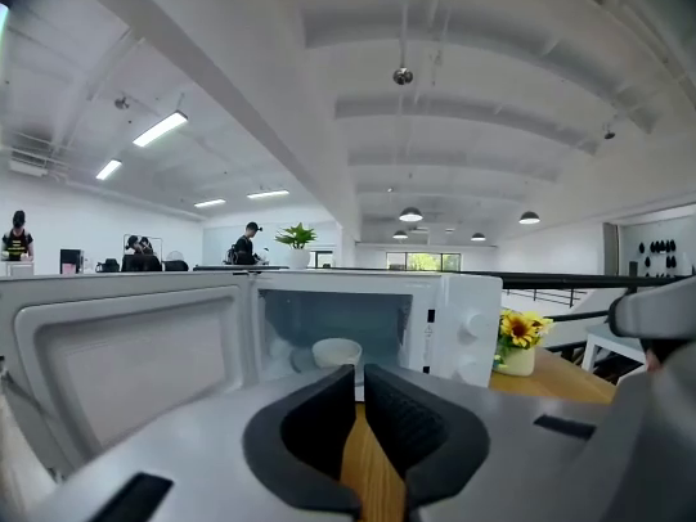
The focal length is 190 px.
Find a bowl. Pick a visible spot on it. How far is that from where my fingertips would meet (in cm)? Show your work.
Where the fingertips would meet: at (372, 360), depth ~ 11.0 cm
Bowl: at (329, 351), depth ~ 37.8 cm
Ahead = object depth - fingertip depth = 37.8 - 11.0 = 26.8 cm
Right of the fingertips ~ -6.7 cm
Down from the fingertips ~ 11.1 cm
Straight-line distance = sqrt(ahead**2 + right**2 + down**2) = sqrt(26.8**2 + (-6.7)**2 + 11.1**2) = 29.8 cm
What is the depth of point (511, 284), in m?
0.749
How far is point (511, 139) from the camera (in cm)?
288.3
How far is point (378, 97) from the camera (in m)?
2.508
